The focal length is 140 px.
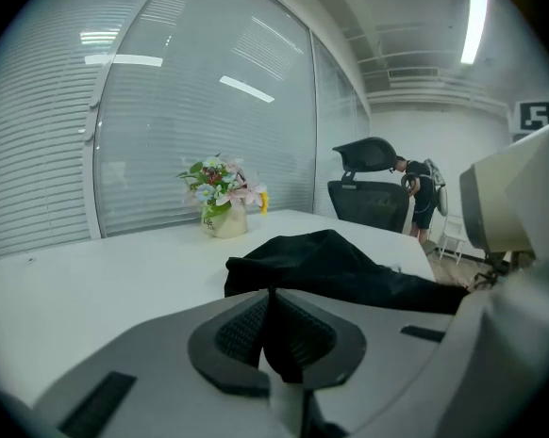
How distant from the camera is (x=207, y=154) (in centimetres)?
43.6

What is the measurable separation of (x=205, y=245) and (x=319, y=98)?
1209 mm

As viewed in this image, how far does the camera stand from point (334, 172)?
1160 mm

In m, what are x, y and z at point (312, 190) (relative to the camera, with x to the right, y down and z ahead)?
(0.267, -0.197, 0.964)

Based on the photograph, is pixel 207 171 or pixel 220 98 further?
pixel 220 98

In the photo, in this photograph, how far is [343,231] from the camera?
43.6 centimetres

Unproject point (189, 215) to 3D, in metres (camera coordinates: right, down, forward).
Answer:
(-0.288, -0.012, 0.435)

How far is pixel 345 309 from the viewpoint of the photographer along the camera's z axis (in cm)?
6.7

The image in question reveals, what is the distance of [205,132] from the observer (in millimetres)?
410

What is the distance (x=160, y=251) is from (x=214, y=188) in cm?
17.0

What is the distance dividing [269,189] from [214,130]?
356 mm

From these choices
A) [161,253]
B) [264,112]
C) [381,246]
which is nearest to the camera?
[161,253]

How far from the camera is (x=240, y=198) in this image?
290 millimetres

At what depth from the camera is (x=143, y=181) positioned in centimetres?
31.1

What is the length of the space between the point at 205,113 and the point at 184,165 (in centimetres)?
20.0

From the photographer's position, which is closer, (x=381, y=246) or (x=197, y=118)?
(x=381, y=246)

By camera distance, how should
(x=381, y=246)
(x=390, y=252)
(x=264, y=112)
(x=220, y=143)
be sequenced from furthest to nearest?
(x=264, y=112) > (x=220, y=143) > (x=381, y=246) > (x=390, y=252)

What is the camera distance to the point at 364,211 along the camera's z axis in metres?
0.649

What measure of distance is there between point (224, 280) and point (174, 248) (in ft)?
0.515

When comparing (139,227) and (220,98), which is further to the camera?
(220,98)

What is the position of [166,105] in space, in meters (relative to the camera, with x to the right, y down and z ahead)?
(-0.328, -0.350, 0.294)

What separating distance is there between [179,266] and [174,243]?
10.5 cm

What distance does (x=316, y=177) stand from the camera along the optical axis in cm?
94.3
